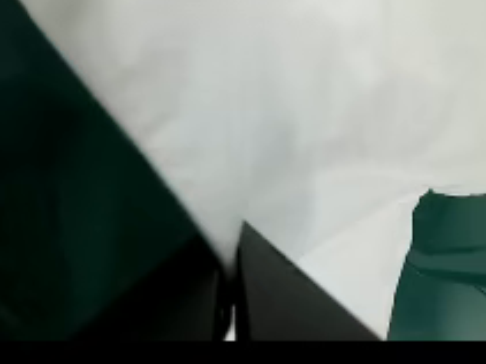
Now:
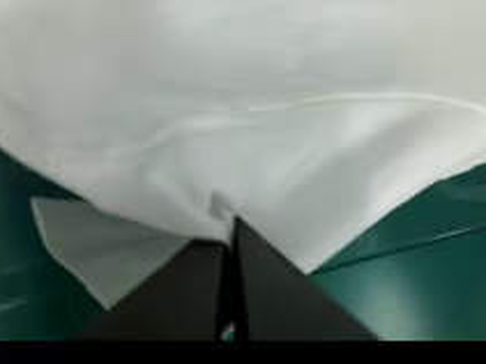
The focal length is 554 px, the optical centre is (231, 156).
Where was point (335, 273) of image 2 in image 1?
out of view
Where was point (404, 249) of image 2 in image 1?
out of view
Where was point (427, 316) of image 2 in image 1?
out of view
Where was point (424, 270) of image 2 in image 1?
out of view
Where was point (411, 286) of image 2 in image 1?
out of view
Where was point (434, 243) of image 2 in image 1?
out of view
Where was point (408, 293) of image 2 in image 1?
out of view
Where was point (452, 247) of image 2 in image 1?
out of view
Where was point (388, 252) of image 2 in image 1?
out of view
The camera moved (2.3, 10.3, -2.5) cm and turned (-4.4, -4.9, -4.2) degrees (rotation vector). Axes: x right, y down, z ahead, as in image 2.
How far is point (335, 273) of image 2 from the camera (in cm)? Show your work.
Match in image 1: out of view, so can't triangulate
Depth ≈ 42.3 cm
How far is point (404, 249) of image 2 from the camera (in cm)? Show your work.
Match in image 1: out of view, so can't triangulate
Depth ≈ 44.4 cm
